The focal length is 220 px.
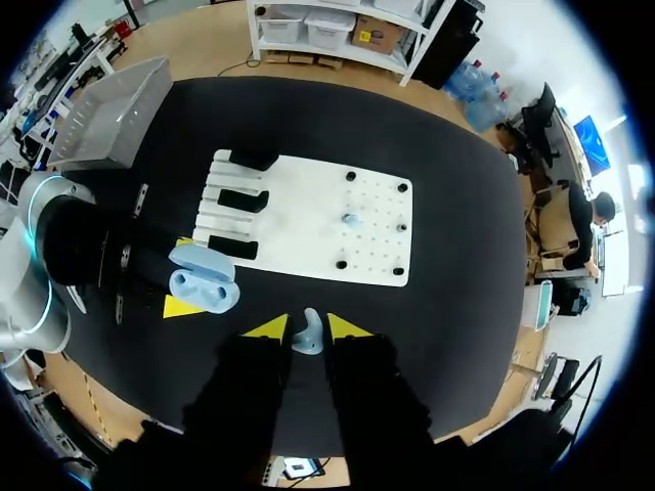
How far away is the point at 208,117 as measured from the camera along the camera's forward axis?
0.292 meters

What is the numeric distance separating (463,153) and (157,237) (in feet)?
1.811

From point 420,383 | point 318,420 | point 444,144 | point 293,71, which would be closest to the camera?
point 318,420

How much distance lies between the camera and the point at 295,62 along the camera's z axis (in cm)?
123.9

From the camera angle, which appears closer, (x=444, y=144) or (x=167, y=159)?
(x=167, y=159)

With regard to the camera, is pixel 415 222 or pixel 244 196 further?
pixel 415 222

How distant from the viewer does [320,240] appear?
27.2 cm

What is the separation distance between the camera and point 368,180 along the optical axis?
0.952 feet

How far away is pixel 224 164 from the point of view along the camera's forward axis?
0.897 feet

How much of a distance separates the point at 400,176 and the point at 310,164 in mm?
137

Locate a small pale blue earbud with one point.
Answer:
(308, 339)

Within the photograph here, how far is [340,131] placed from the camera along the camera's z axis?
1.002 feet

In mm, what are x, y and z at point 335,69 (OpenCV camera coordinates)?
(152, -1278, 1255)

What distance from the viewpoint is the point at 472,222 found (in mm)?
307

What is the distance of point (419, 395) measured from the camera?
257mm

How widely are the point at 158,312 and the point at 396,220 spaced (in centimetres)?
36.8

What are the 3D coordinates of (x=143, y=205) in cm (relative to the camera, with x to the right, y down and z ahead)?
(-27.0, -5.3, 26.1)

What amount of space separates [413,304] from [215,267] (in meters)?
0.266
